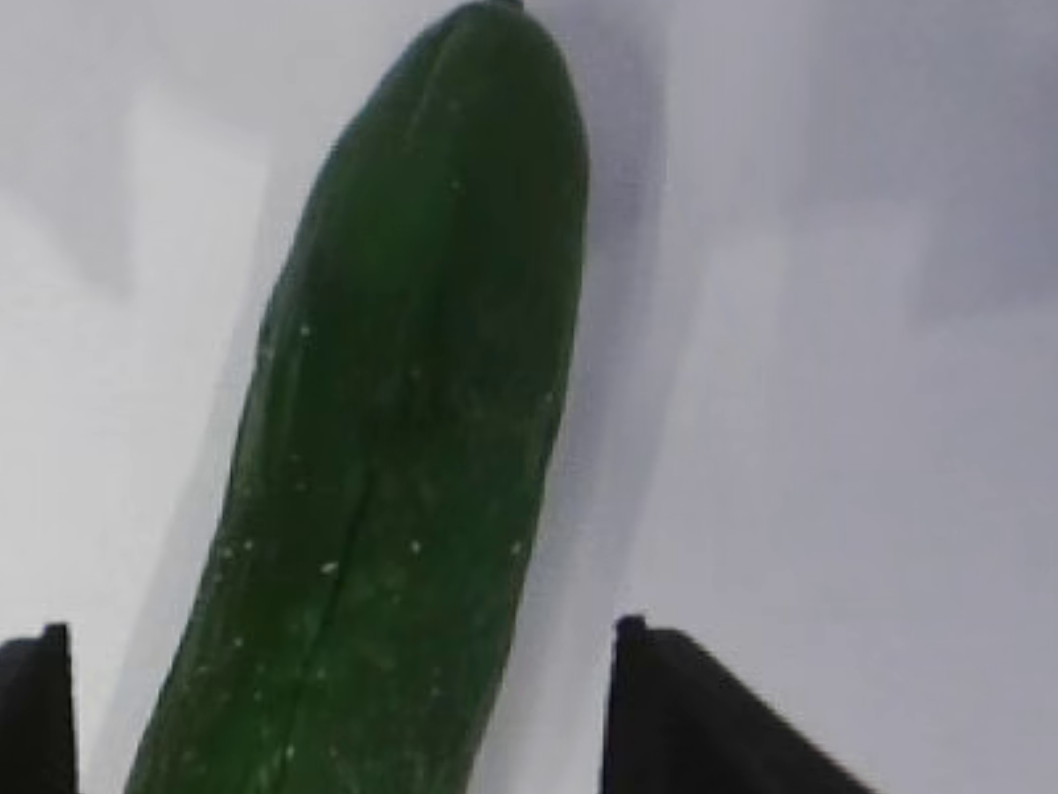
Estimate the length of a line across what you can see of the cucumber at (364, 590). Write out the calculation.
Actual size ≈ 3.8 cm
Edges: (212, 547), (512, 633)
Size in pixels = √((512 - 212)² + (633 - 547)²) = 312 px
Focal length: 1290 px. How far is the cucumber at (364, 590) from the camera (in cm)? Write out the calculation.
Distance from the camera = focal length · actual size / size in pixels = 1290 · 3.8 / 312 = 15.7 cm
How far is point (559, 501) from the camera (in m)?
0.184
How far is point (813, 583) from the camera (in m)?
0.184
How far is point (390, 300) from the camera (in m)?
0.146
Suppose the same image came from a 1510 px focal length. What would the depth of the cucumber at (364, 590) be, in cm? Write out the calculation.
Distance from the camera = focal length · actual size / size in pixels = 1510 · 3.8 / 312 = 18.4 cm
